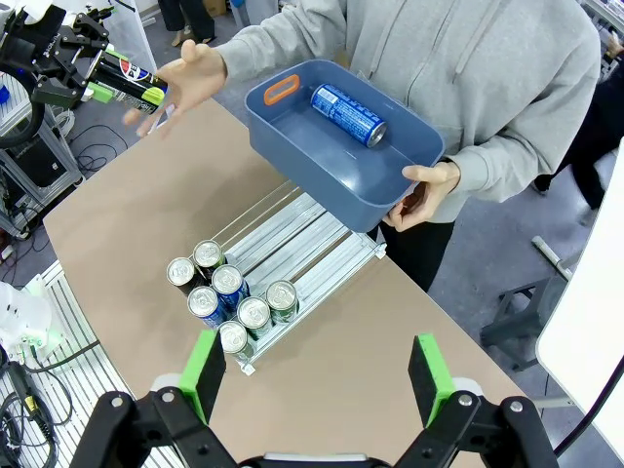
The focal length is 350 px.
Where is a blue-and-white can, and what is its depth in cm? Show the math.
Location: (230, 285)
Endpoints: (219, 266), (239, 301)
Span in the image = sqrt((239 - 219)**2 + (301 - 266)**2) = 40 px
Physical span ~ 6.7 cm
Depth = focal length * physical span / span in the image = 350 * 6.7 / 40 = 58.6 cm
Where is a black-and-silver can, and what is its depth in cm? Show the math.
Location: (254, 312)
Endpoints: (245, 325), (267, 306)
Span in the image = sqrt((267 - 245)**2 + (325 - 306)**2) = 29 px
Physical span ~ 4.7 cm
Depth = focal length * physical span / span in the image = 350 * 4.7 / 29 = 56.7 cm
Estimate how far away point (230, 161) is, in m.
0.836
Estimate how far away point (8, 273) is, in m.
1.538
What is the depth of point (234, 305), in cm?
59.5
